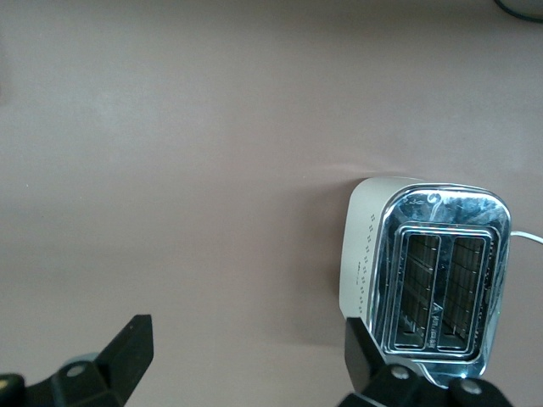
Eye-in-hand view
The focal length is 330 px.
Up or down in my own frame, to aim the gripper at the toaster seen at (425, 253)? down
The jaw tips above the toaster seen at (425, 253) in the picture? no
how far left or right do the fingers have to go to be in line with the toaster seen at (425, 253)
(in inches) right: 8
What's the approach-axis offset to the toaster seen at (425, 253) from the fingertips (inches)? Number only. 9
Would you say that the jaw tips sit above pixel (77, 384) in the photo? yes
